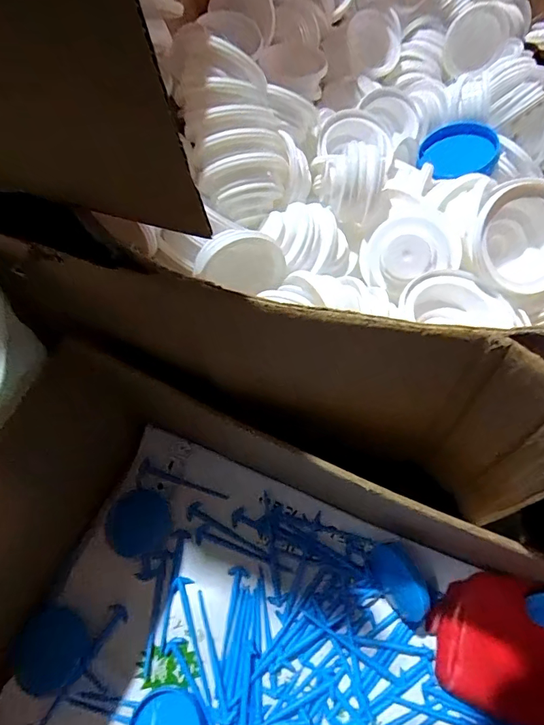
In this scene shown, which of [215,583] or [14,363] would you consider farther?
[215,583]

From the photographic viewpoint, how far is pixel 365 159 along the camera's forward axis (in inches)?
12.10

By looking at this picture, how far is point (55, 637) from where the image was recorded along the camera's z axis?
49.3 centimetres

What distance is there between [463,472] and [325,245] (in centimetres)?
21.5

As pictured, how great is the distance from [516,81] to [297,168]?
291 millimetres

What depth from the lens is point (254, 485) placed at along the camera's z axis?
0.551m

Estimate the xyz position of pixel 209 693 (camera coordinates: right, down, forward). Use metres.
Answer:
(-0.070, 0.370, 0.459)

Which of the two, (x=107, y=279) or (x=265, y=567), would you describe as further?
(x=265, y=567)

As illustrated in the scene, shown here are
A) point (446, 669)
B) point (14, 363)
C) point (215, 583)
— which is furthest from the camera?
point (215, 583)

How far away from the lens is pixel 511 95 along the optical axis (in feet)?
1.441

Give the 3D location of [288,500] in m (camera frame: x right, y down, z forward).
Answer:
(0.021, 0.183, 0.544)

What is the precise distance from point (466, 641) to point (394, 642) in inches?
3.06

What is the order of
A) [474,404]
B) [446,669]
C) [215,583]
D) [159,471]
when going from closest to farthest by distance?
1. [474,404]
2. [446,669]
3. [215,583]
4. [159,471]

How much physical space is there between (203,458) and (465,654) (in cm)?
37.3

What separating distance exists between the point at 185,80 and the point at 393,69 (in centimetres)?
35.0

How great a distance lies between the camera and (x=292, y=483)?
1.789 feet

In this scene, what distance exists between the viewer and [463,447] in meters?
0.316

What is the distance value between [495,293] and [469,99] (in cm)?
30.4

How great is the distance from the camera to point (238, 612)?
0.496m

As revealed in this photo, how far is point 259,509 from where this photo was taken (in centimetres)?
54.5

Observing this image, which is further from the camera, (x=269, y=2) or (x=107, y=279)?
(x=269, y=2)

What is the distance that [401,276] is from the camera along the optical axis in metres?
0.297

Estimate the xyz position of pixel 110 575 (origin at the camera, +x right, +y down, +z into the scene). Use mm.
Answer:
(-203, 268, 517)
